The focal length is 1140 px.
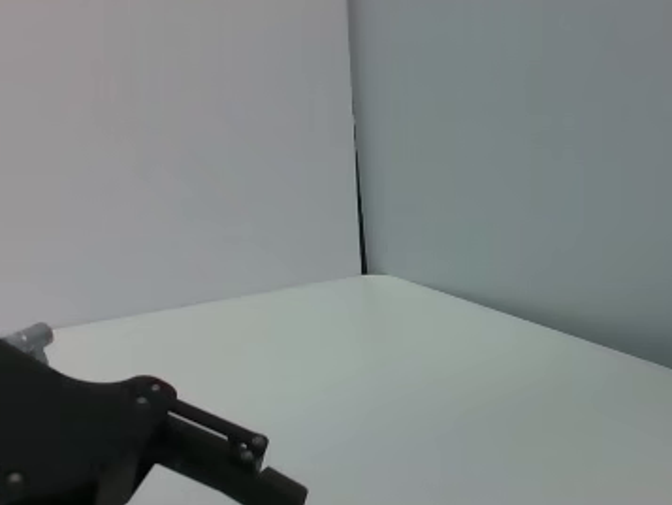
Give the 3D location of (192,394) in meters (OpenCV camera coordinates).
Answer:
(-0.085, 0.085, 0.689)

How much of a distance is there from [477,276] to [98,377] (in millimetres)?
291

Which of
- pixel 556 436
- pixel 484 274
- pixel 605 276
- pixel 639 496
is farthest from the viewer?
pixel 484 274

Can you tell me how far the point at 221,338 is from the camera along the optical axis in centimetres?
80.9

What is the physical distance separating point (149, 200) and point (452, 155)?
0.231 metres

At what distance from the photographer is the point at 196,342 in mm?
802

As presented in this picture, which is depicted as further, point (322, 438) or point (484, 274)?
point (484, 274)

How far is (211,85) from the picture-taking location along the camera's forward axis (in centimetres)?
88.8

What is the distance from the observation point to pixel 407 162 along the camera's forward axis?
0.909 meters

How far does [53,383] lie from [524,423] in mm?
297

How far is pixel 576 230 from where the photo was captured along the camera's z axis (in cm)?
75.5

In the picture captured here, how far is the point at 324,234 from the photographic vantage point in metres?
0.956

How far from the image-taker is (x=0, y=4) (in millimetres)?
809

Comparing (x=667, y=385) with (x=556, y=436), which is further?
(x=667, y=385)

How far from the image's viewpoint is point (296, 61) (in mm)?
917

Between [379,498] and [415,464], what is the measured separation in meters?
0.043

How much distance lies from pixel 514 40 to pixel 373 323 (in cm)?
22.2

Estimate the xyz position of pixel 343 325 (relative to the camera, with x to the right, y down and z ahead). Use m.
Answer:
(0.005, 0.052, 0.823)

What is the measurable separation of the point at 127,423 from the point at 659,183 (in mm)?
414

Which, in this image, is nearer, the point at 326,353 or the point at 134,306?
the point at 326,353

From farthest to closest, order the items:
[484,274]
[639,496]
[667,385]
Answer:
[484,274] → [667,385] → [639,496]

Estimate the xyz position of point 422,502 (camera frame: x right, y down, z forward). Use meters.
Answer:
(0.039, 0.114, 0.516)

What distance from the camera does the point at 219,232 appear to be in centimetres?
91.0
